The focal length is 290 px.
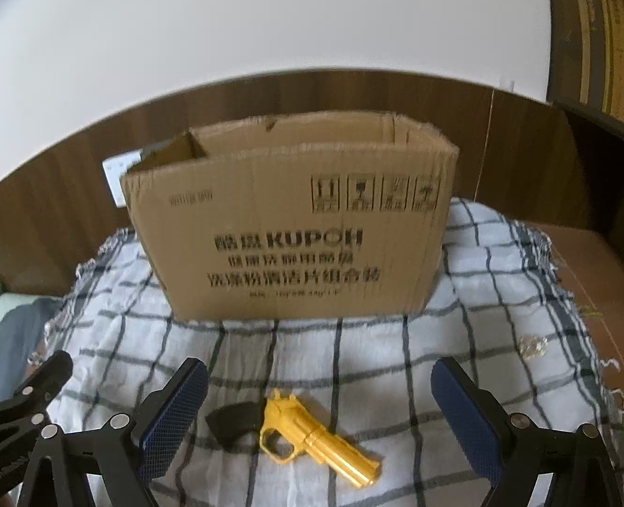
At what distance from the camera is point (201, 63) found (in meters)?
0.328

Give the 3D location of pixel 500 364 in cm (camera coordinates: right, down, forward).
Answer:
(15.8, 8.9, 19.1)

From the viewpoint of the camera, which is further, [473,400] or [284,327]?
[284,327]

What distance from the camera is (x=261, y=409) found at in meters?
0.178

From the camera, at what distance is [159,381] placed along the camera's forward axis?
20.3 cm

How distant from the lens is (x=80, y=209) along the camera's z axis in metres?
0.429

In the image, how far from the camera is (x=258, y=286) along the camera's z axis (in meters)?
0.223

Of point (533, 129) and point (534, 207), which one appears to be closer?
point (533, 129)

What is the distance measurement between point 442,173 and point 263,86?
0.866 feet

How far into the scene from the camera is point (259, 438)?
0.164m

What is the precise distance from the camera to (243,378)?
207mm

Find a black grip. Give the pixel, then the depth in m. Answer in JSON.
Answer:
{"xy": [234, 424], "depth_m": 0.171}

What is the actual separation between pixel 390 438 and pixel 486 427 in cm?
13.0

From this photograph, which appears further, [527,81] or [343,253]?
[527,81]

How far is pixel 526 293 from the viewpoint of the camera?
0.805 feet

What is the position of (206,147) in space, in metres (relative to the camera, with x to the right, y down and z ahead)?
(-0.118, -0.120, 0.293)

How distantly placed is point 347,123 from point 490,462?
29.8cm

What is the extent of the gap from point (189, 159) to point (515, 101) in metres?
0.430
